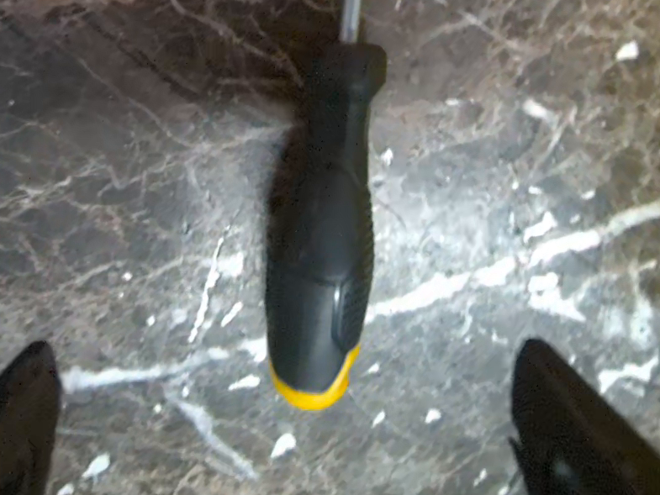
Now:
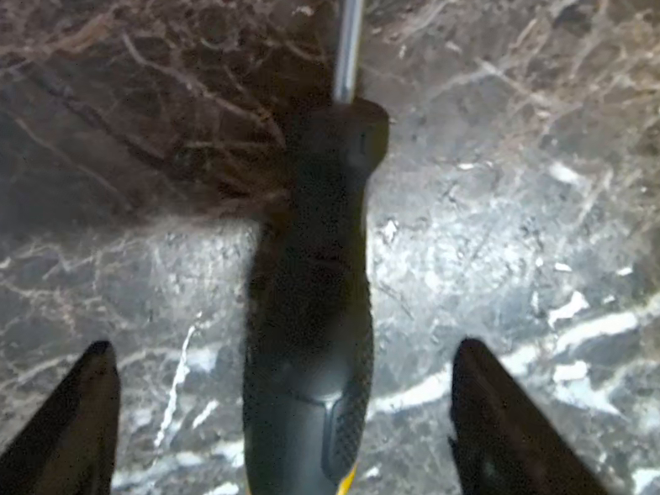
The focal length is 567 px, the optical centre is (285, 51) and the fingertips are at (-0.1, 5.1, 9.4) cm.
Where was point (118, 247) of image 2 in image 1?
[161, 169]
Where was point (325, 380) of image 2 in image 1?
[335, 264]
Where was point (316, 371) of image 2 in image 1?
[327, 256]
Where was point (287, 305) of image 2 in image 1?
[304, 209]
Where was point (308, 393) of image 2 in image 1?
[320, 275]
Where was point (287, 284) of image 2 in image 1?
[303, 193]
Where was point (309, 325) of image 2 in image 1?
[322, 221]
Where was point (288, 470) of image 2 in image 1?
[304, 340]
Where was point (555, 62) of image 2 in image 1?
[526, 14]
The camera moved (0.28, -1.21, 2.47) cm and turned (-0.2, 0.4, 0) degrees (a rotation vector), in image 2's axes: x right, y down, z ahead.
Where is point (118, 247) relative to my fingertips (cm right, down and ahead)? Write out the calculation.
Match in image 1: (161, 169)
Lens distortion: small
Corrected for the turn = (161, 169) rotated by (0.2, -0.4, 0) degrees = (157, 167)
Parallax in y = 167 − 247 = -80 px
Pixels from centre = 167 − 51 = 116 px
Depth = (focal length × move down − pixels from centre × move ahead) / parallax = (567 × (-1.21) − 116 × 2.47) / (-80) = (-686.07 − 286.52) / (-80) = -972.59 / (-80) = 12.2 cm
Right of the camera ≈ -3.6 cm
Down from the camera ≈ 4.0 cm
From the fingertips = (right, down, depth) − fingertips = (-3.6, 4.0, 12.2) − (-0.1, 5.1, 9.4) = (-3.5, -1.1, 2.8) cm
If I closed now, would that point be between the fingertips? no
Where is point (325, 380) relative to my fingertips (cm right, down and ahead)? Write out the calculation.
Match in image 1: (335, 264)
Lens distortion: small
Corrected for the turn = (335, 264) rotated by (0.2, -0.4, 0) degrees = (331, 262)
Parallax in y = 262 − 380 = -118 px
Pixels from centre = 262 − 51 = 211 px
Depth = (focal length × move down − pixels from centre × move ahead) / parallax = (567 × (-1.21) − 211 × 2.47) / (-118) = (-686.07 − 521.17) / (-118) = -1207.24 / (-118) = 10.2 cm
Right of the camera ≈ 0.7 cm
Down from the camera ≈ 5.5 cm
From the fingertips = (right, down, depth) − fingertips = (0.7, 5.5, 10.2) − (-0.1, 5.1, 9.4) = (0.8, 0.4, 0.8) cm
If I closed now, would that point be between the fingertips? maybe
